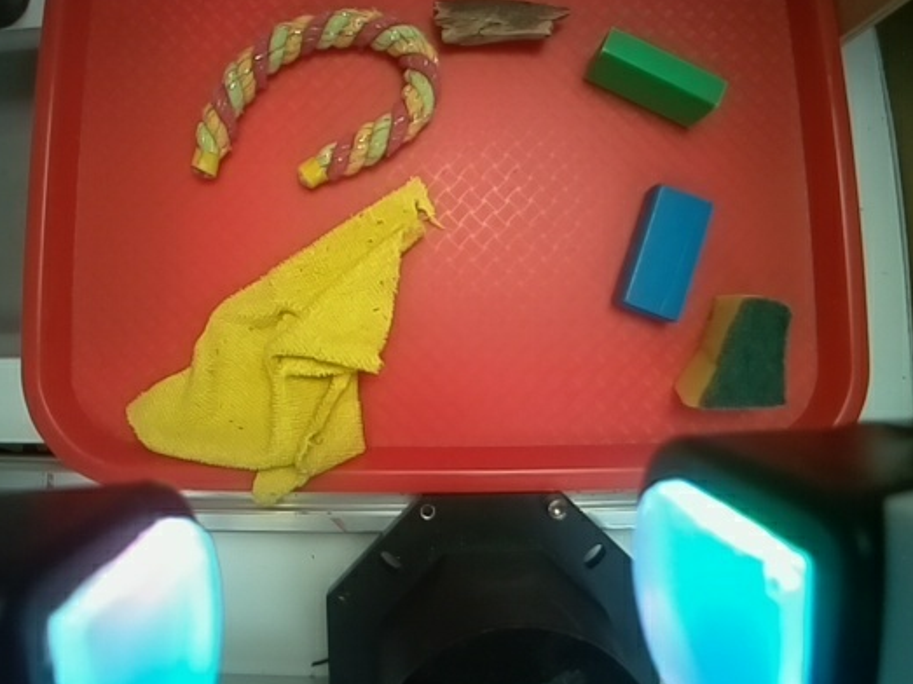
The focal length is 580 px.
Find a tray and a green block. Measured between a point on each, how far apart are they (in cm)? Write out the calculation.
Tray: pixel (508, 374), depth: about 28.1 cm
Green block: pixel (657, 75), depth: about 26.9 cm
Difference in the image plane: about 15.9 cm
Depth difference = 28.1 - 26.9 = 1.2 cm
Distance = sqrt(difference in the image plane^2 + depth difference^2) = sqrt(15.9^2 + 1.2^2) = 15.9 cm
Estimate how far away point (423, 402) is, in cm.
28.0
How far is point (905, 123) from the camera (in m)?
0.290
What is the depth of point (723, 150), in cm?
28.9
